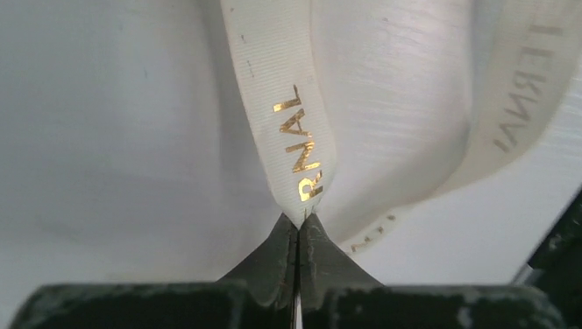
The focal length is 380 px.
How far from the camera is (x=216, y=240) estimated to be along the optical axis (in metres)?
0.172

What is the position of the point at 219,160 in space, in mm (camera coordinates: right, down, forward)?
(-28, -2, 149)

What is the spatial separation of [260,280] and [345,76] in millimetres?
82

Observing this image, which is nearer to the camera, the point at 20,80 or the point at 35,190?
the point at 20,80

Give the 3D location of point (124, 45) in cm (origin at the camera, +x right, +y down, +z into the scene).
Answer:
(-5.3, -3.8, 12.2)

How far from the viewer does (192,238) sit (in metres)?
0.171

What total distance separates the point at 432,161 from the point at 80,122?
5.39 inches

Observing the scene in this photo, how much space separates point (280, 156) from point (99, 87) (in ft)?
0.215

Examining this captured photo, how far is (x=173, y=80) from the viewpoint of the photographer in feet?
0.427

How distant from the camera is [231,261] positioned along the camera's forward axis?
7.10 inches

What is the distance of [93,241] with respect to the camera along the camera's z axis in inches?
6.59

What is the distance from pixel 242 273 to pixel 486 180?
0.419ft

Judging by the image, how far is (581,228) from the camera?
18.4cm

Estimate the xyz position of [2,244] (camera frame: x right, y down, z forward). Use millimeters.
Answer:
(-124, 35, 164)

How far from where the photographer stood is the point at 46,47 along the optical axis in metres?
0.121

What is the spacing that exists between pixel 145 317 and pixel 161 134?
11.6 centimetres

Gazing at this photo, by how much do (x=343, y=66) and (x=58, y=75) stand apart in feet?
0.313

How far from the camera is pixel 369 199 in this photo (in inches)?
6.52

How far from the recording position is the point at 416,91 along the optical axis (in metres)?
0.138

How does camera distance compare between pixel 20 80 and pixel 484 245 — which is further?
pixel 484 245

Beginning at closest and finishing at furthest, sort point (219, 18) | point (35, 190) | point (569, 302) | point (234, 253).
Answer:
1. point (219, 18)
2. point (35, 190)
3. point (234, 253)
4. point (569, 302)

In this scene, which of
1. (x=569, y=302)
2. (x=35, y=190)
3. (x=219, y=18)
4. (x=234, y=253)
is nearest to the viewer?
(x=219, y=18)
